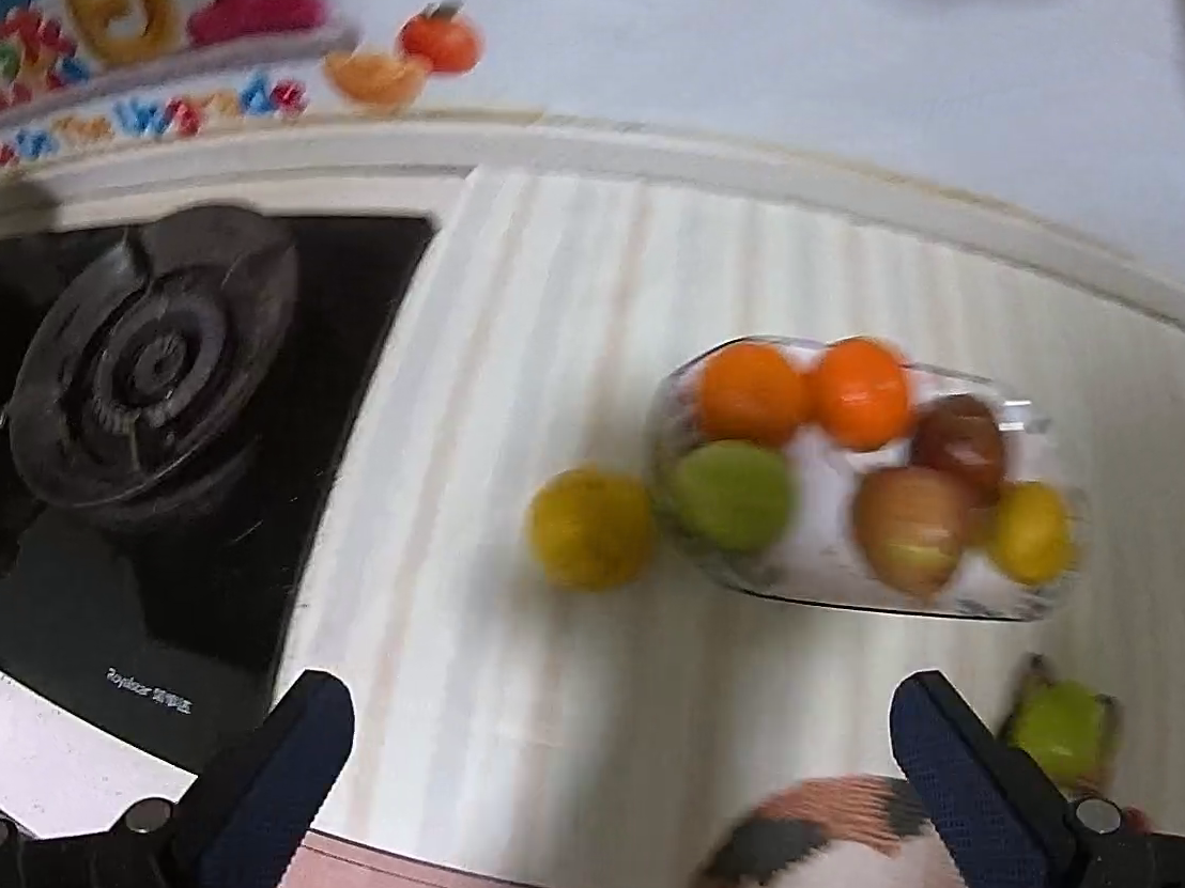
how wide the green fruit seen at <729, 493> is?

Approx. 2.3in.

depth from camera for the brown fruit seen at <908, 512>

Approx. 11.5in.

